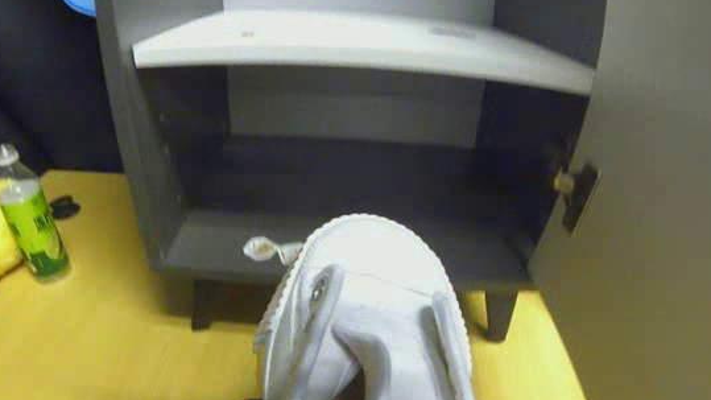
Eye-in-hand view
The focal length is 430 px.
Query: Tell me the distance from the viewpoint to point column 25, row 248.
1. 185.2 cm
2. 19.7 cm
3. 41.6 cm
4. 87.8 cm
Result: 3
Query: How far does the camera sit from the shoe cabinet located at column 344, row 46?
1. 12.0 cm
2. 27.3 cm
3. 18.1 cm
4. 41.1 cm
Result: 2
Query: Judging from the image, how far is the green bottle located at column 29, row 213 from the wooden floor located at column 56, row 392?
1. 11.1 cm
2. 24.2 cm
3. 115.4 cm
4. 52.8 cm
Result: 2
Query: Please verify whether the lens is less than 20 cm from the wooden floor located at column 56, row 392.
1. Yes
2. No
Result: 2
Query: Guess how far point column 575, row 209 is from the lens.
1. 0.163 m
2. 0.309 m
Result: 2
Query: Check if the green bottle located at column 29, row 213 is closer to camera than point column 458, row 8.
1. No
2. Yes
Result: 2
